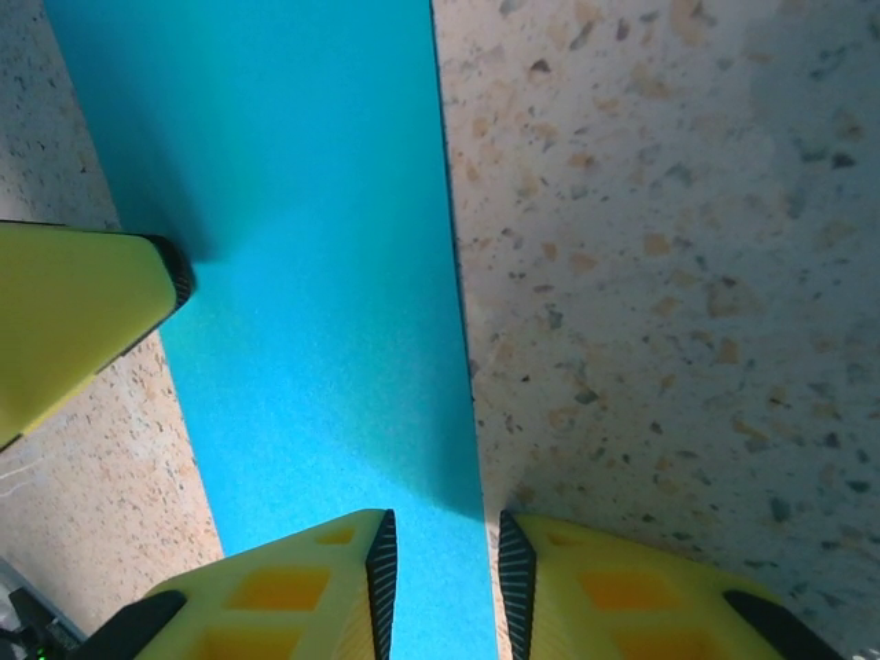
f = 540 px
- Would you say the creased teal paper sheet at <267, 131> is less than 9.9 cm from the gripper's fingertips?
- Yes
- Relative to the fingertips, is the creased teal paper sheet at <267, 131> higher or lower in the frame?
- Higher
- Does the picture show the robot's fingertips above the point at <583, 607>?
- Yes
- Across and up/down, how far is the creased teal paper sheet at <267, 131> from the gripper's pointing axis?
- 3.2 cm to the left, 6.3 cm up
